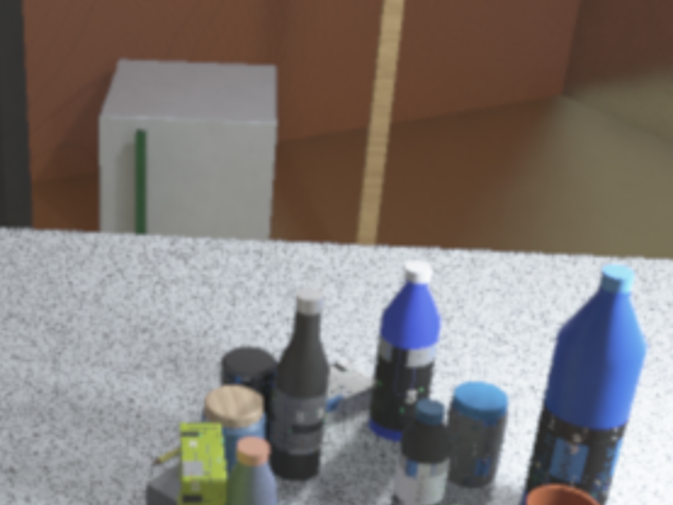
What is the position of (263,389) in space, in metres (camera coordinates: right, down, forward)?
(-0.082, 0.156, 1.331)

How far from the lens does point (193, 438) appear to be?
3.626 feet

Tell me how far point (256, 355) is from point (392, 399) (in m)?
0.178

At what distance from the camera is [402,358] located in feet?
4.540

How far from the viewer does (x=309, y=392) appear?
1290 mm

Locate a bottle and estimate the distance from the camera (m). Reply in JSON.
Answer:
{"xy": [421, 464], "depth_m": 1.259}

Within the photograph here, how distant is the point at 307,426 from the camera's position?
131.1 cm

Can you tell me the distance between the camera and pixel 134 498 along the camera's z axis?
4.216 ft

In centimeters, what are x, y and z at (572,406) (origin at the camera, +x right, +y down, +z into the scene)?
(23.6, 15.7, 122.1)

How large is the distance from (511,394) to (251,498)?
52.6 centimetres

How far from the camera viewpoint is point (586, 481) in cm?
125.4

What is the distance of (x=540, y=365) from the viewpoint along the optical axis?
163.0 centimetres

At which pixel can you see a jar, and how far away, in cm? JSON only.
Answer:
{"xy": [477, 433], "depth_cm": 132.6}

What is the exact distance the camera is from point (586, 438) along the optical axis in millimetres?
1229
